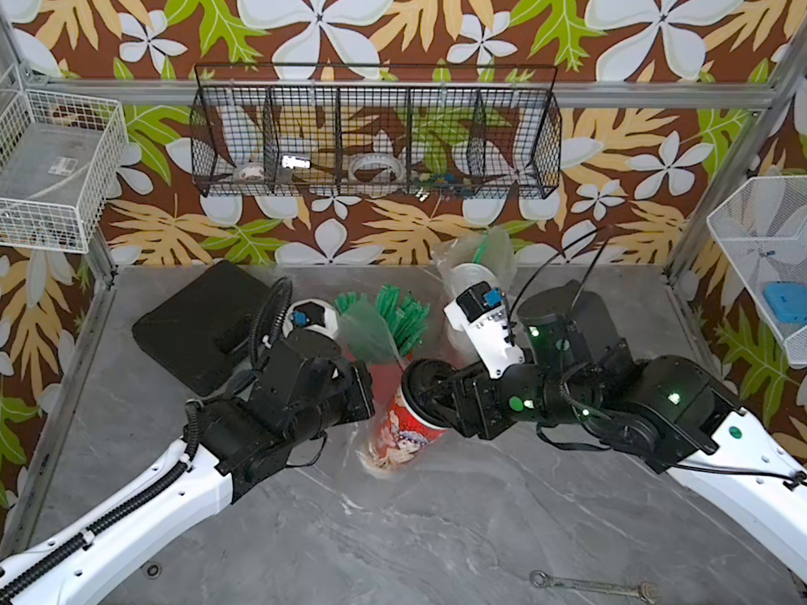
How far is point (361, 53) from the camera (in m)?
0.91
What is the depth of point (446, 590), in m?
0.84
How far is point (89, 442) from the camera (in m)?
0.98
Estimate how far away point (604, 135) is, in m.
1.03
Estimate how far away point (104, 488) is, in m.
0.93
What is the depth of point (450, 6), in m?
0.86
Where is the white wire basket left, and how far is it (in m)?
(34, 167), 0.868 m
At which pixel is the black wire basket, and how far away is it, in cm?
(457, 129), 98.3 cm
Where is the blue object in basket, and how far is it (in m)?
(798, 303), 0.820 m
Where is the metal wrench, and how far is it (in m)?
(538, 578), 0.849 m
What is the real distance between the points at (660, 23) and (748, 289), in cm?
41.6
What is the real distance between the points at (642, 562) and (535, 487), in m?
0.18
